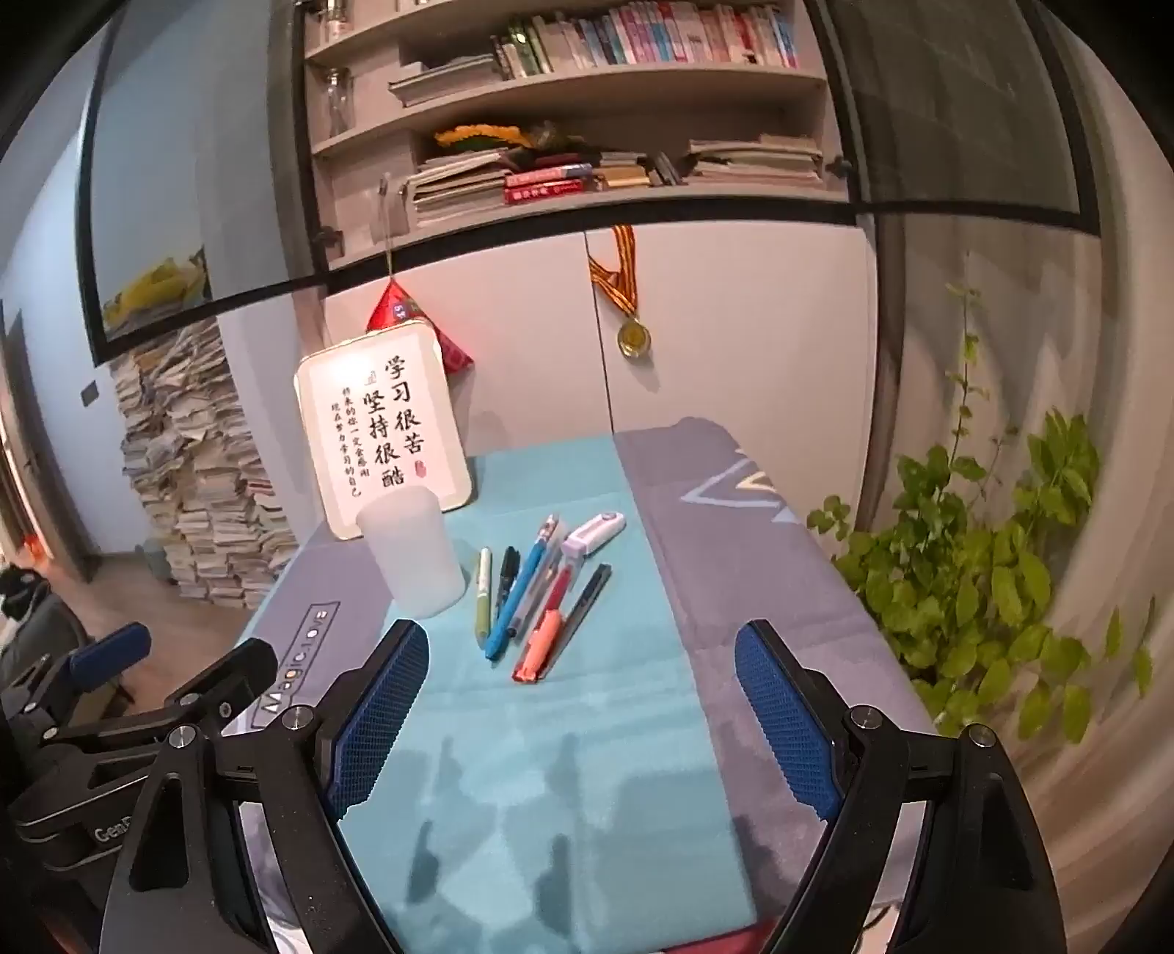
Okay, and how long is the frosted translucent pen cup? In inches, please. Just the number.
4.5
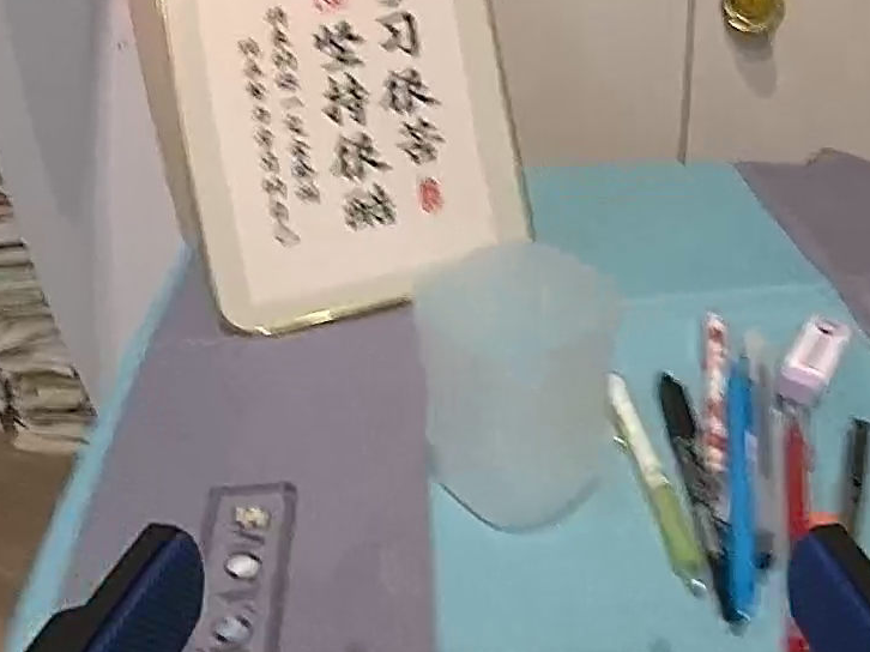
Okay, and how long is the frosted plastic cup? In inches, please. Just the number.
4.6
